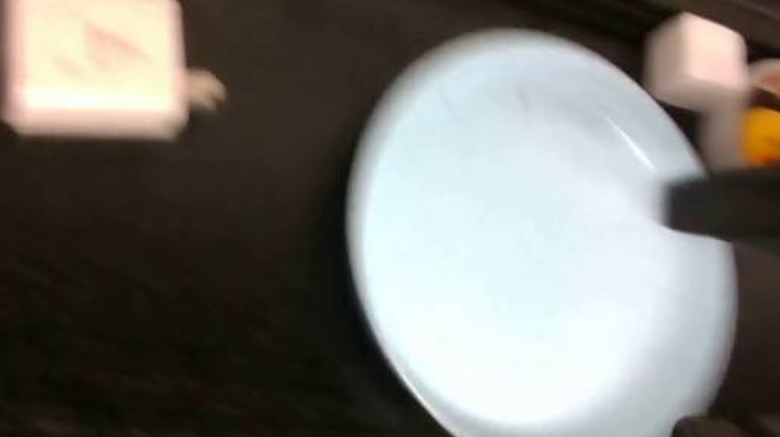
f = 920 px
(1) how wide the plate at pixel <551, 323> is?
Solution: About 19.8 cm across.
